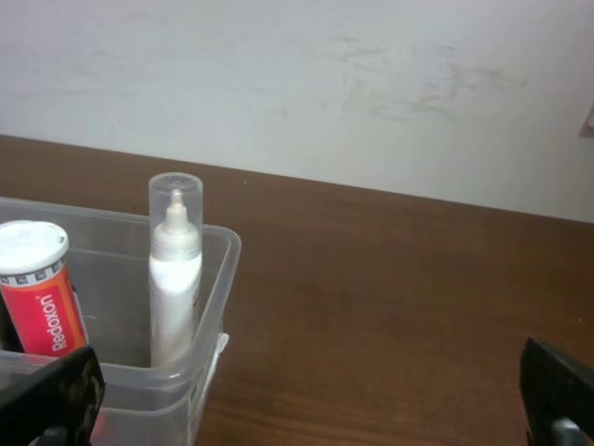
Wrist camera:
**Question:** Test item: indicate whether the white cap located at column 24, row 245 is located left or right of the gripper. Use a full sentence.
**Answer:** Relative to the gripper, the white cap located at column 24, row 245 is on the left.

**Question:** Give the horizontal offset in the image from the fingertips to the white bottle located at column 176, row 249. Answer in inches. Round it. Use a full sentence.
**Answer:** With respect to the gripper tips, the lateral displacement of the white bottle located at column 176, row 249 is 3 in to the left.

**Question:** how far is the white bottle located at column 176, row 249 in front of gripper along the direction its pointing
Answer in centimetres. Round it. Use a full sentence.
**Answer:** The axial distance from the jaws to the white bottle located at column 176, row 249 is 13 cm.

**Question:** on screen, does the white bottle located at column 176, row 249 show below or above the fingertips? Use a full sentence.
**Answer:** In the frame, the white bottle located at column 176, row 249 is above the fingertips.

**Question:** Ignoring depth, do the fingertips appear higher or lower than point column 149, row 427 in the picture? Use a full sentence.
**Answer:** The fingertips are higher in the picture.

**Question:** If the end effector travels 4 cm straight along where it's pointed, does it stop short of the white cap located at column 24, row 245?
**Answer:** Yes

